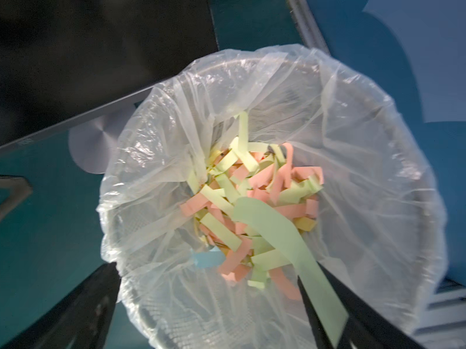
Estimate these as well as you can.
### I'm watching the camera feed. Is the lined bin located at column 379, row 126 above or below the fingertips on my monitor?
above

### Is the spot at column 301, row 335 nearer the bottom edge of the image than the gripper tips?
yes

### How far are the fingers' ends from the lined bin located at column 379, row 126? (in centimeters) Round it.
16 cm

